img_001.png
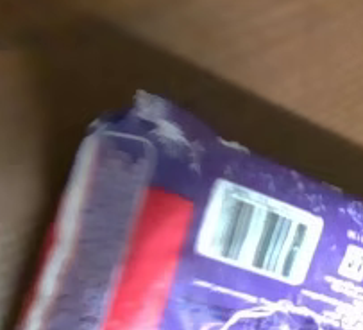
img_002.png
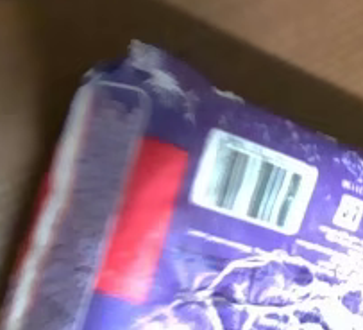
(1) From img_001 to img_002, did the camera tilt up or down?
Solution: Down.
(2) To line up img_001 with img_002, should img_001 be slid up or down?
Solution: Up.
